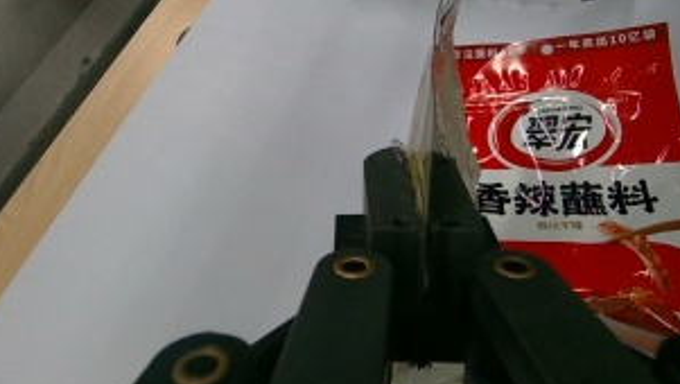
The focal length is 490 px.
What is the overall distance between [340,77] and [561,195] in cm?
20.2

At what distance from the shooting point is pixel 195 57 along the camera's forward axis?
470mm

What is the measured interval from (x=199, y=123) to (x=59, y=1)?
1614 mm

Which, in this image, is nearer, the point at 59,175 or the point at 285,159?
the point at 285,159

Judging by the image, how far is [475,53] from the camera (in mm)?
368

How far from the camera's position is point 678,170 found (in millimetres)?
298

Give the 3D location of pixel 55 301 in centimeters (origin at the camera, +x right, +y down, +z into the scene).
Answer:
(-21.4, 8.2, 38.0)

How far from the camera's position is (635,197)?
0.977ft

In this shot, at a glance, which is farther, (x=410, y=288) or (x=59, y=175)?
(x=59, y=175)

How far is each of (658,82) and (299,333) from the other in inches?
13.93

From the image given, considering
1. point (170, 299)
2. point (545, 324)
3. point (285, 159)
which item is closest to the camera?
point (545, 324)

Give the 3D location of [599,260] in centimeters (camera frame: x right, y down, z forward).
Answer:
(14.8, 3.9, 27.7)

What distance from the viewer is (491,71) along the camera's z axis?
1.194 feet

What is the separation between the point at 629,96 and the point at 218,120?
320 millimetres

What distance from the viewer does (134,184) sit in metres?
0.415

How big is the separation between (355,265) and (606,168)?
293 mm

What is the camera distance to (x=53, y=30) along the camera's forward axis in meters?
1.598

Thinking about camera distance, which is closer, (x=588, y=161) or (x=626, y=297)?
(x=626, y=297)

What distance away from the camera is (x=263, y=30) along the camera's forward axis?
1.529 ft

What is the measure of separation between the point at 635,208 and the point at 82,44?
1.651m

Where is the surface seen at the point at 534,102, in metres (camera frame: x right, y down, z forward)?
(0.140, -0.065, 0.346)

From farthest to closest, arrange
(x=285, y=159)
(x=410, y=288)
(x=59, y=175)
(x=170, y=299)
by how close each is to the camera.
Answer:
(x=59, y=175) → (x=285, y=159) → (x=170, y=299) → (x=410, y=288)

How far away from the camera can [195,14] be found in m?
0.534
